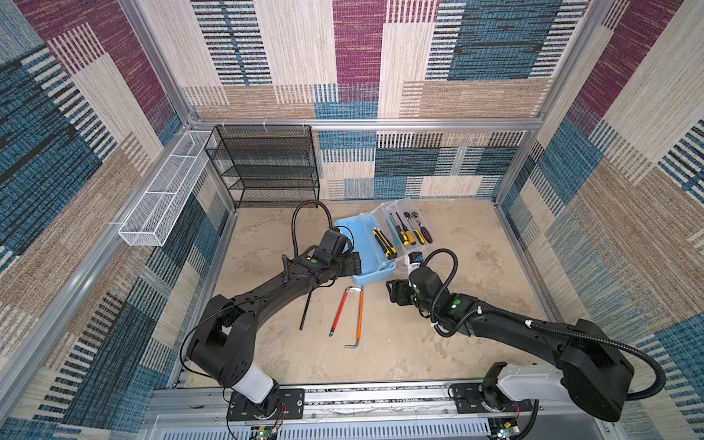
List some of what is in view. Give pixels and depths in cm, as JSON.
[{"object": "black mesh shelf rack", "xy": [261, 167], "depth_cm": 112.5}, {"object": "white wire mesh basket", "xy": [156, 213], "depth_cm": 73.4}]
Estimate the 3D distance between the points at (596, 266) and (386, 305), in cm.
60.8
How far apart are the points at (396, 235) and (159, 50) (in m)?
0.884
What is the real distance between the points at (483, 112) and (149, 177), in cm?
106.2
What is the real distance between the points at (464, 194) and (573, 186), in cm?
45.4
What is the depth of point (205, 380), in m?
0.800
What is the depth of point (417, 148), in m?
1.080
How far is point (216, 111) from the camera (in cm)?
93.9
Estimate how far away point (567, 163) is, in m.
0.867
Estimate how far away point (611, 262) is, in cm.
72.3
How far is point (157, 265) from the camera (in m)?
0.804
